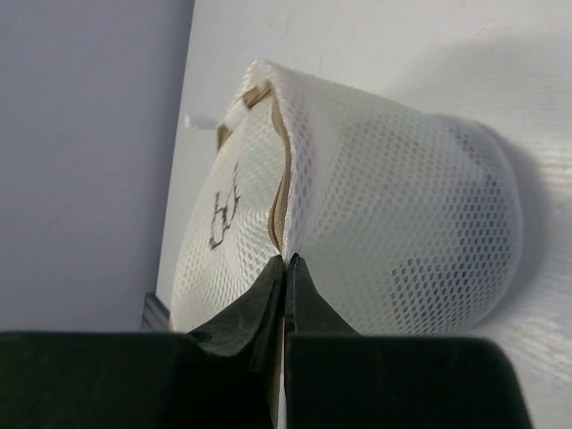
The depth of the spot at pixel column 225, row 67 is fifty-five centimetres.
The depth of the spot at pixel column 200, row 267 is twenty-two centimetres.
The depth of the spot at pixel column 364, row 270 is seventeen centimetres.
The depth of the spot at pixel column 5, row 254 is sixty-one centimetres.
The depth of the spot at pixel column 374, row 6 is thirty-three centimetres.
The depth of the spot at pixel column 543, row 366 is twenty-one centimetres.
The z-distance from the camera to the spot at pixel column 562, row 330 is twenty centimetres.
The segment joining the spot at pixel column 543, row 366 and the spot at pixel column 374, row 6 has a length of thirty centimetres.
